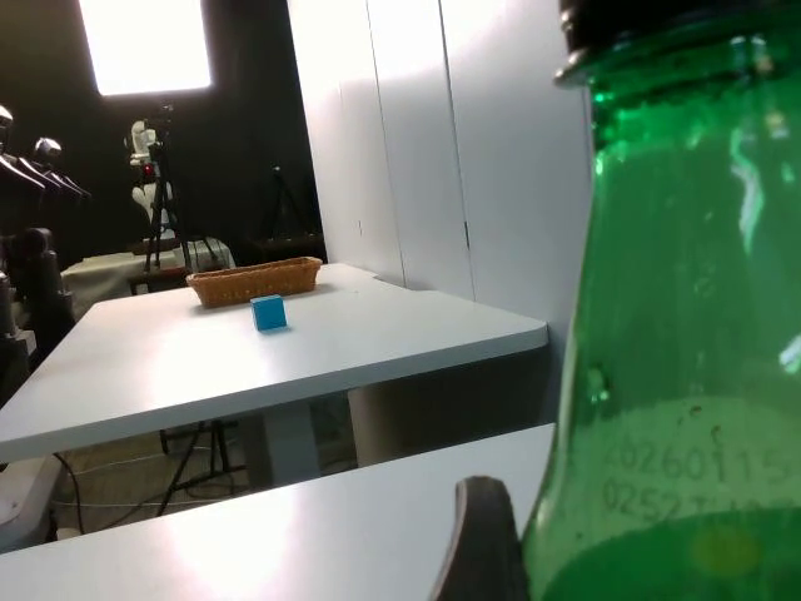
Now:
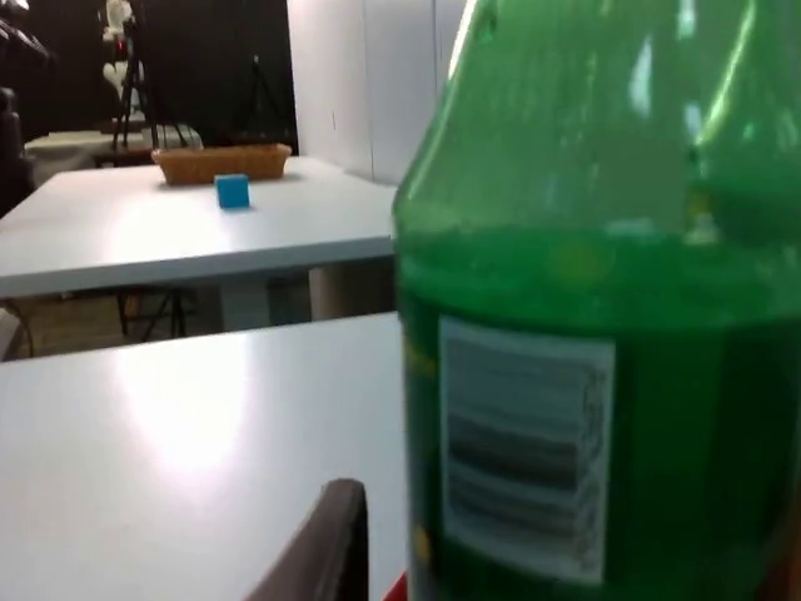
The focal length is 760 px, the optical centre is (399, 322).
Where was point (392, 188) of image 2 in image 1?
[427, 293]
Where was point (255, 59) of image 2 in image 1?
[277, 169]
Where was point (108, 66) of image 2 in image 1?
[136, 190]
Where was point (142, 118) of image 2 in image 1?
[172, 235]
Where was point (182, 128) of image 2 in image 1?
[211, 242]
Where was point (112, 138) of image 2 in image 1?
[144, 259]
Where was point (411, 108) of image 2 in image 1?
[437, 214]
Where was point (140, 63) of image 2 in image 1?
[168, 183]
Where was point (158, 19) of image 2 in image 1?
[183, 142]
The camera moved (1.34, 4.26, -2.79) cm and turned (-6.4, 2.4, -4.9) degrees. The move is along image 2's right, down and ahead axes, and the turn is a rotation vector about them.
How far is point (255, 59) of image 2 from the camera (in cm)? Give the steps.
In image 1: (277, 169)
Lens distortion: small
With the camera's turn undone = (277, 169) rotated by (6.4, -2.4, 4.9) degrees = (258, 65)
Disparity in y = 65 - 59 = 6 px, too small to triangulate
Estimated depth ≈ 433.6 cm
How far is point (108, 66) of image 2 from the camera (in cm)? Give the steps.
In image 1: (136, 190)
Lens distortion: small
With the camera's turn undone = (136, 190) rotated by (6.4, -2.4, 4.9) degrees = (108, 73)
Disparity in y = 73 - 66 = 7 px, too small to triangulate
Estimated depth ≈ 424.9 cm
